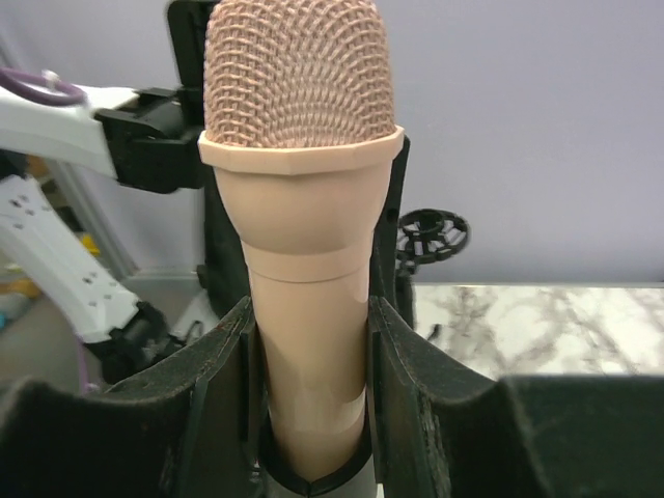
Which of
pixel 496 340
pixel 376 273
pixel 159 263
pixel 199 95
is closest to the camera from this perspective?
pixel 376 273

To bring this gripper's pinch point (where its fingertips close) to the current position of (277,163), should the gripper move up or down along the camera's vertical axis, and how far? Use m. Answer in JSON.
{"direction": "up", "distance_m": 0.036}

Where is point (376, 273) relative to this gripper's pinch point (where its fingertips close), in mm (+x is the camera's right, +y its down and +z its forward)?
(26, -9, 51)

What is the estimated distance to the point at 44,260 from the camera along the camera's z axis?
42.0cm

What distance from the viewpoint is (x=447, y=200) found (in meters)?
0.62

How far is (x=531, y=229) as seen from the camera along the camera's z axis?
24.49 inches

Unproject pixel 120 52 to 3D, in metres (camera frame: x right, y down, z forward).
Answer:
(-0.312, -0.290, 0.588)

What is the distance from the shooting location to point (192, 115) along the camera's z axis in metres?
0.28

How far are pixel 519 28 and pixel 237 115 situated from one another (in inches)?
20.49

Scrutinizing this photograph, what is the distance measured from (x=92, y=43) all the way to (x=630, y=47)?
710 millimetres

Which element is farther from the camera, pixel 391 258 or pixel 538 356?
pixel 538 356

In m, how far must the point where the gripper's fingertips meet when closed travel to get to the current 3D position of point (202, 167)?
0.17

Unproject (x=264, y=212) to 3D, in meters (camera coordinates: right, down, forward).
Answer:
(-0.015, -0.008, 0.086)

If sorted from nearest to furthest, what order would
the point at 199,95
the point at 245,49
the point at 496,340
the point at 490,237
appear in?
the point at 245,49
the point at 199,95
the point at 496,340
the point at 490,237

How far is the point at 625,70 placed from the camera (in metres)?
0.48

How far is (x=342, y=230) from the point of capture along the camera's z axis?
0.09 meters

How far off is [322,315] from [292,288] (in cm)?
1.1

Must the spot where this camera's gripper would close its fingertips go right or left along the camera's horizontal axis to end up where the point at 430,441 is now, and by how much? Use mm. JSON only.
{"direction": "right", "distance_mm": 18}

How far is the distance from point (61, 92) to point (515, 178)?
54.2 centimetres

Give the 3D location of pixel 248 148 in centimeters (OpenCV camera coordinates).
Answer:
(-1.7, -2.0, 7.9)

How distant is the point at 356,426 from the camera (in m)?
0.13

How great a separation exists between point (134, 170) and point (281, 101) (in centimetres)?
25.8

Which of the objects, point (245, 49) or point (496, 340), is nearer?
point (245, 49)

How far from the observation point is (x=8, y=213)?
1.301 ft

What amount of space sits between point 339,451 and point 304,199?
0.09m

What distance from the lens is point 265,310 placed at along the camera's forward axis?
0.351ft
